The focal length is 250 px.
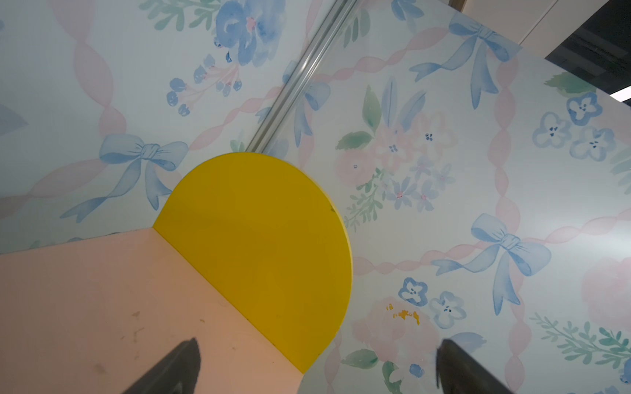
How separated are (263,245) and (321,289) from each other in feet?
0.209

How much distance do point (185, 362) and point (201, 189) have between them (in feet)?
0.581

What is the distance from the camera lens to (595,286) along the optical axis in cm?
44.8

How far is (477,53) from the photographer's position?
1.680 feet

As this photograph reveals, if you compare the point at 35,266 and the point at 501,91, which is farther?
the point at 501,91

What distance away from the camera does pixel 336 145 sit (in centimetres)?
60.1

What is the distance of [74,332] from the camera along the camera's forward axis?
5.42 inches

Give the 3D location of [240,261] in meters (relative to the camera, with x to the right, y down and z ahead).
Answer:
(-0.070, 0.057, 0.229)

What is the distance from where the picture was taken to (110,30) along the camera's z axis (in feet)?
0.967

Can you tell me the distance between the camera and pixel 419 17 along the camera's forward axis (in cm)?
54.9

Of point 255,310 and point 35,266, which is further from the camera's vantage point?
point 255,310

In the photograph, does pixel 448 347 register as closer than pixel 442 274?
Yes

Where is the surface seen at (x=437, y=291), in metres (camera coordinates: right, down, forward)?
(0.266, 0.194, 0.526)

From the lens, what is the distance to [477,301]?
0.503 meters

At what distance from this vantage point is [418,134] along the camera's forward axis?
21.44 inches

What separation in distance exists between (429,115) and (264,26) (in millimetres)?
366

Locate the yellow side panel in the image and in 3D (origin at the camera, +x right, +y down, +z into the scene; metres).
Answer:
(268,253), at (-0.043, 0.049, 0.222)

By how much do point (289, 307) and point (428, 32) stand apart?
1.941ft
